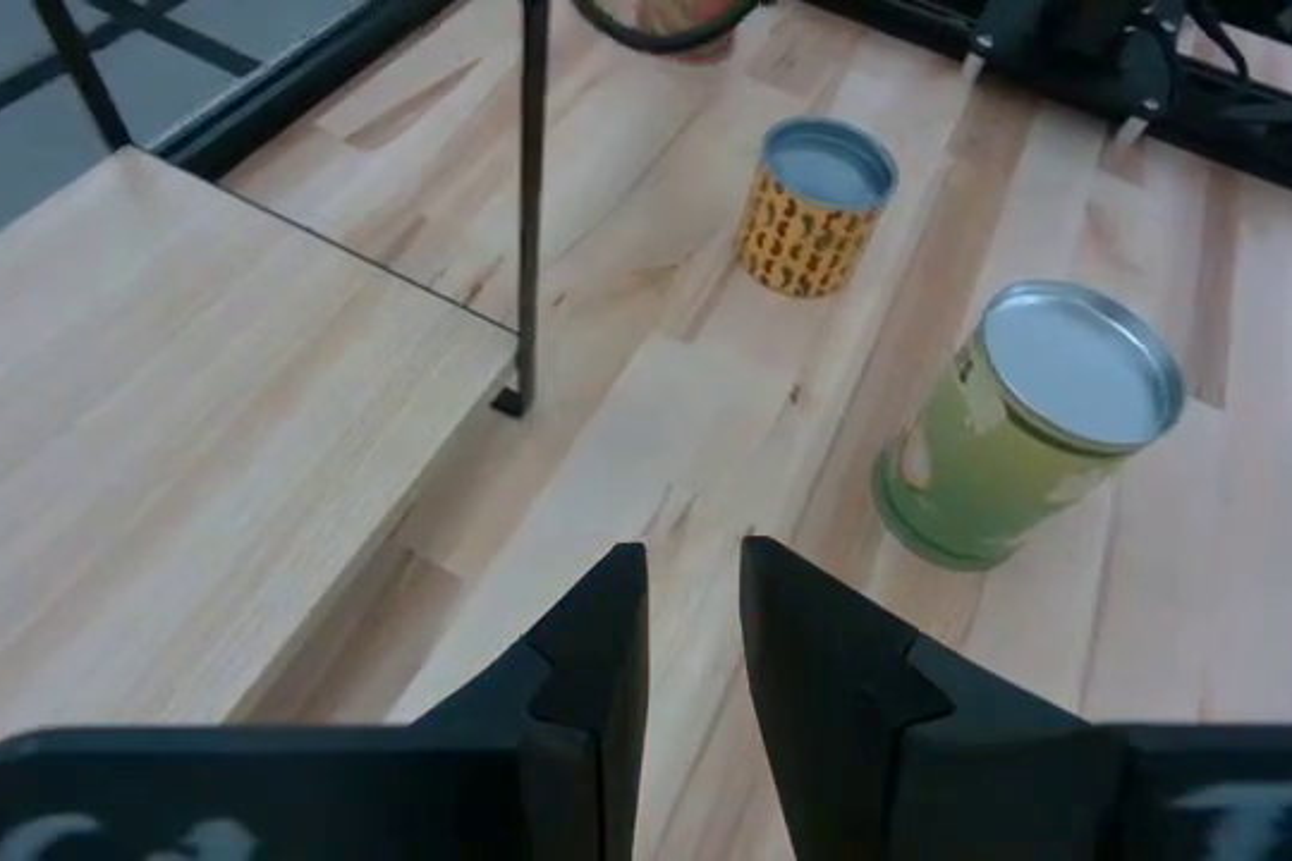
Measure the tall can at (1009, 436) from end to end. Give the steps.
True span ~ 11.6 cm
Opposite edges: (903, 542), (1132, 314)
Apparent span = sqrt((1132 - 903)**2 + (542 - 314)**2) = 323 px
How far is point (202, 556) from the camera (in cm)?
23.8
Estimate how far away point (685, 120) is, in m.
0.45
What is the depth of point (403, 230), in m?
0.38
